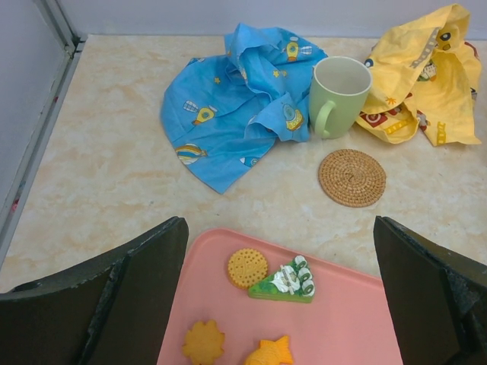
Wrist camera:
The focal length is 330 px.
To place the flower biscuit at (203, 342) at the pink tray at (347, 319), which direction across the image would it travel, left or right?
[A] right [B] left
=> A
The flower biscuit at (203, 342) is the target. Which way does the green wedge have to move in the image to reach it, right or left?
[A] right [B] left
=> B
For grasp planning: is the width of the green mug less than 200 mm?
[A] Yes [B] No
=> A
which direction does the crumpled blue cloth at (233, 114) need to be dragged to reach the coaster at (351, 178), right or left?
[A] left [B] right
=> B
